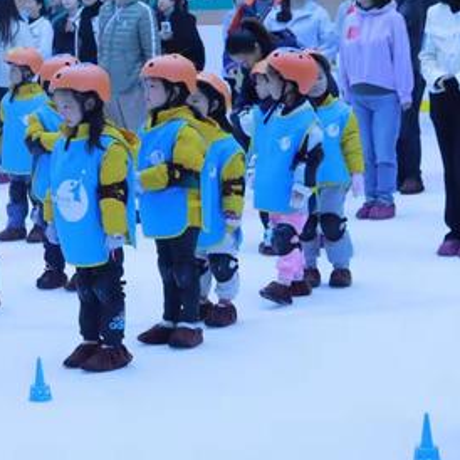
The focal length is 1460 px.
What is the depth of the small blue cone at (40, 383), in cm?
493.8
